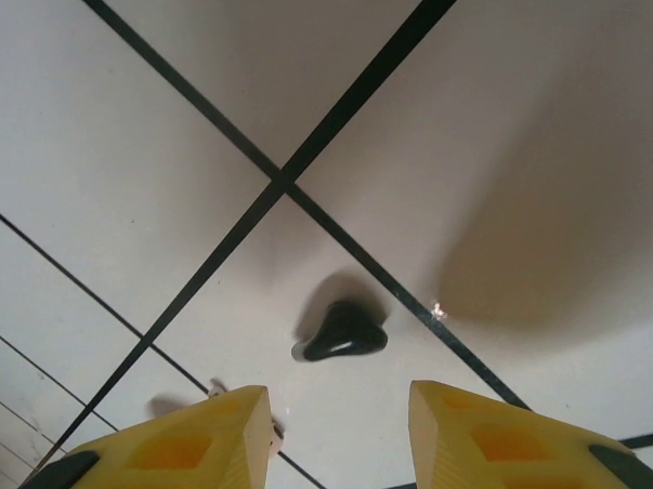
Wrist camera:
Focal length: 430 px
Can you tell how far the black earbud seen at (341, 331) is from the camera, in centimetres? Depth: 10.4 cm.
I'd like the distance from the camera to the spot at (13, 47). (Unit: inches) About 4.2 in from the camera.
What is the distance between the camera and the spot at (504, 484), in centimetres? That's 5.4 cm.
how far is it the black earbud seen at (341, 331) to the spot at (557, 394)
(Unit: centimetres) About 5.3 cm, straight-line.
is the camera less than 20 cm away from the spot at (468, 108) Yes
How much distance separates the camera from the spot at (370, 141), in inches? Maybe 3.3 in.
